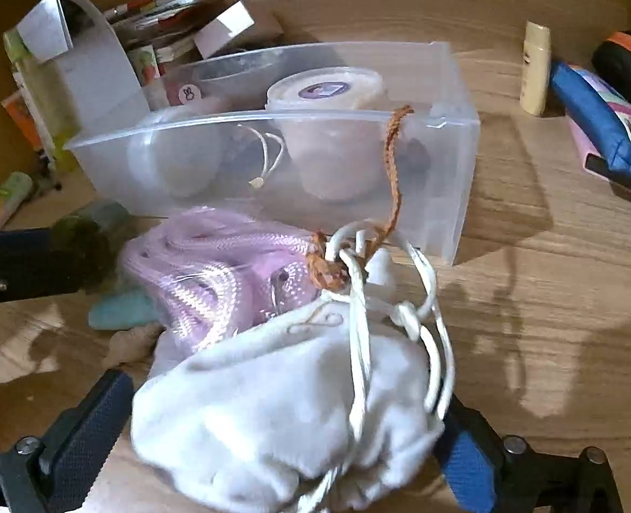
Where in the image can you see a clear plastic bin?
[444, 180]

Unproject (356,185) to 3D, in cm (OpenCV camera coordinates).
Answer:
(1.9, -3.2, 15.1)

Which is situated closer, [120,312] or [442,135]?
[442,135]

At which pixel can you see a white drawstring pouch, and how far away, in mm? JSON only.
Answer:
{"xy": [276, 419], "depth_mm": 68}

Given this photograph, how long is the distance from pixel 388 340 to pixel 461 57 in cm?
36.0

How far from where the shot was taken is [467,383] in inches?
4.69

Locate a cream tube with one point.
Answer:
(537, 67)

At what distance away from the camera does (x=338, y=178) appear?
0.151 m

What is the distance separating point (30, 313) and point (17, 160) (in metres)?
0.315

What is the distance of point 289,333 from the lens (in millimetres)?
88

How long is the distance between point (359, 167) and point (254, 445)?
0.381ft

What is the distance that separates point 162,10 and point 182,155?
0.249 metres

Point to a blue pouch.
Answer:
[623,143]

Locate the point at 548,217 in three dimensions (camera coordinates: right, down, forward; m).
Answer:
(0.153, -0.028, 0.179)

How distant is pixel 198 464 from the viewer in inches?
2.49

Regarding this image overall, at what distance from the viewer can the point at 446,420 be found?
87 millimetres

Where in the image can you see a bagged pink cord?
[211,273]

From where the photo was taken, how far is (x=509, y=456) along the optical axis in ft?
0.206

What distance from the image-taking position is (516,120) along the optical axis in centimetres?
27.4

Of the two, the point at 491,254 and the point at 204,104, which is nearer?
the point at 491,254

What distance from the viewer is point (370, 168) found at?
14.0 centimetres

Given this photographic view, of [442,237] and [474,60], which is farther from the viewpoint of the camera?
[474,60]
